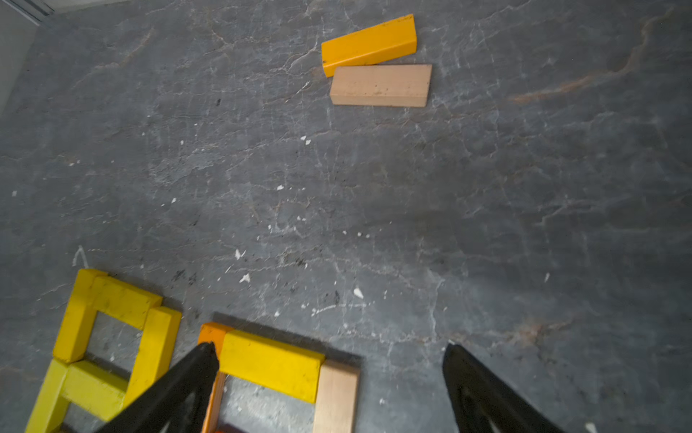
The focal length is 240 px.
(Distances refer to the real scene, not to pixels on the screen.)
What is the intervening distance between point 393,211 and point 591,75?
18.0 cm

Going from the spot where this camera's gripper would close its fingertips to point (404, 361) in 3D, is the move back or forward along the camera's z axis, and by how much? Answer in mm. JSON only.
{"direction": "forward", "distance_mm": 90}

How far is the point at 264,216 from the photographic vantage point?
243 millimetres

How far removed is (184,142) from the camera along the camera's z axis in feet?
0.969

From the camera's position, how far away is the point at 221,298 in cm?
23.9

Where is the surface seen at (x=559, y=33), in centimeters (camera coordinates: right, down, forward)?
(18.8, -14.2, 20.1)

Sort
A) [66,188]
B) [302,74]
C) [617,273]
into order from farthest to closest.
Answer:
[66,188], [302,74], [617,273]

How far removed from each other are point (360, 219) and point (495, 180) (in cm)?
11.1

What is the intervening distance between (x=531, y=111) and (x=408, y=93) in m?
0.098

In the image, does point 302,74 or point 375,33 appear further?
point 302,74

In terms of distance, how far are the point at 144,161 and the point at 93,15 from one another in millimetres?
337

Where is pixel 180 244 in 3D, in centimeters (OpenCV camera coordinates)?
(-16.8, 2.8, 26.6)

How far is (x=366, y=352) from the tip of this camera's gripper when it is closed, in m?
0.114

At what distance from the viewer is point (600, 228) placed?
16.8cm

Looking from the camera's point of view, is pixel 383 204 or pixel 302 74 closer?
pixel 383 204

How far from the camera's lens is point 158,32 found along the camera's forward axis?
1.176 ft

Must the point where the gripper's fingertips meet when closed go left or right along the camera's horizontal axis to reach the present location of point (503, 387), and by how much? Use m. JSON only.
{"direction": "right", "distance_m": 0.049}

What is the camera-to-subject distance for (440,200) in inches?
7.89

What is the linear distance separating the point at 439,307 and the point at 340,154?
150mm

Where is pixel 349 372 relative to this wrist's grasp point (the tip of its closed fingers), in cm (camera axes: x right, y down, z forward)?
(1.1, 6.0, 8.8)

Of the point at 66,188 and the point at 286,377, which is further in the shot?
the point at 66,188

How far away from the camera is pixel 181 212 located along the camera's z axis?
0.901 feet

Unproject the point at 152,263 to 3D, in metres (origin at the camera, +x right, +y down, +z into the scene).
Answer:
(-0.204, 0.049, 0.272)

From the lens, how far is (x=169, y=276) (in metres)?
0.261

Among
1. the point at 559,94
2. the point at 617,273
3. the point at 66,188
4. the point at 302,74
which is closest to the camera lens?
the point at 617,273

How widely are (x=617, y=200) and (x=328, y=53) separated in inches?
10.17

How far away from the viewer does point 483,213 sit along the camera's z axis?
19.0cm
